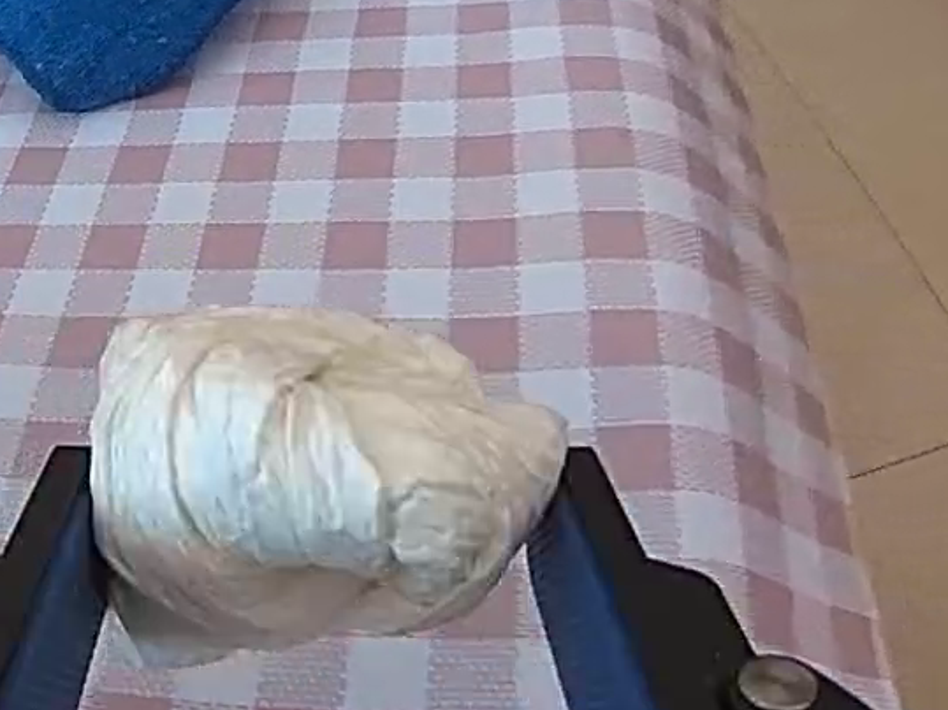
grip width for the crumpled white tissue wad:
4.9 centimetres
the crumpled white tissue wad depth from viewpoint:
9.8 centimetres
